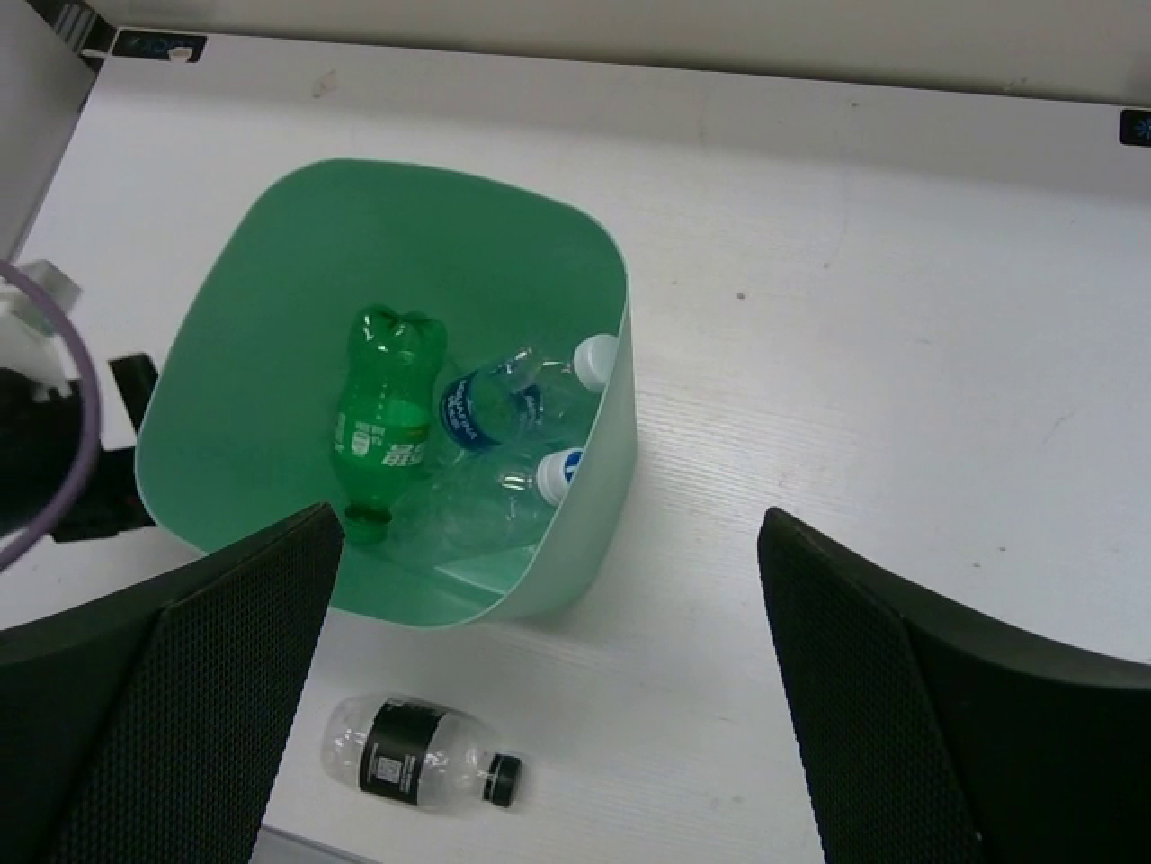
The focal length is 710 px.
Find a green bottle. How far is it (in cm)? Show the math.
Pixel: (398, 351)
Opposite edges: (357, 543), (403, 315)
Size in the image = √((403 - 357)² + (543 - 315)²) = 233 px
Physical size ≈ 15.7 cm
Depth = focal length · physical size / size in the image = 710 · 15.7 / 233 = 47.8 cm
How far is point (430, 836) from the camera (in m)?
0.505
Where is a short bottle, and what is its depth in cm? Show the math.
Pixel: (398, 747)
Opposite edges: (327, 730), (519, 778)
Size in the image = √((519 - 327)² + (778 - 730)²) = 198 px
Physical size ≈ 13.5 cm
Depth = focal length · physical size / size in the image = 710 · 13.5 / 198 = 48.4 cm
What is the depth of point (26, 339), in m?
0.351
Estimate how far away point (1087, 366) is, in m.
0.521
